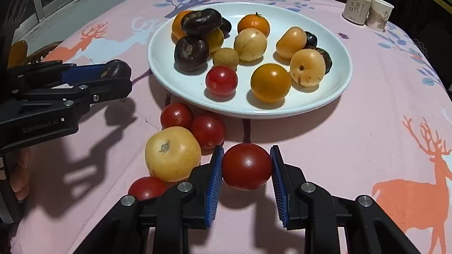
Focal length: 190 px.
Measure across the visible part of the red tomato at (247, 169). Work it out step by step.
Real size ≈ 2.9 cm
Edges: (247, 142), (247, 190)
Size in the image = 190 - 142 = 48 px
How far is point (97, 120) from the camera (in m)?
0.16
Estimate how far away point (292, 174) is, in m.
0.09
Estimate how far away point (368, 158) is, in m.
0.16
